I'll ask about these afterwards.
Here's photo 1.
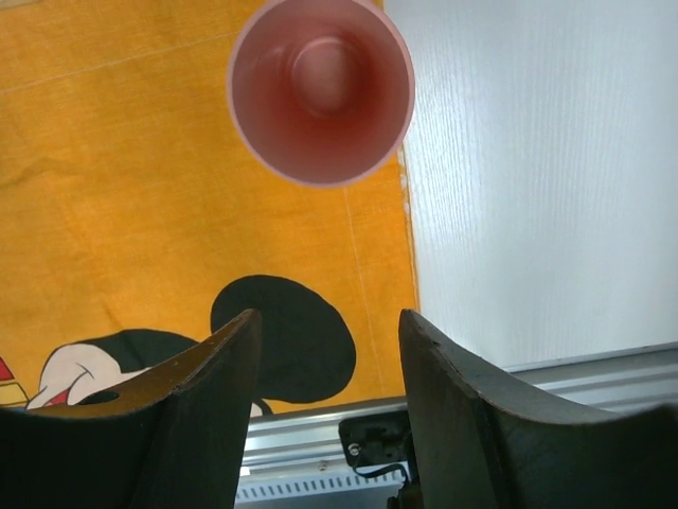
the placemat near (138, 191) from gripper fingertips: 26 centimeters
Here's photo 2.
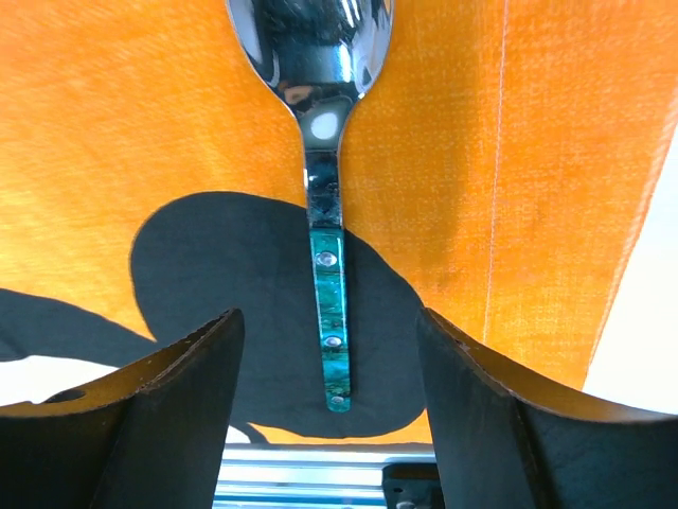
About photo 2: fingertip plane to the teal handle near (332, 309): 1 centimeter
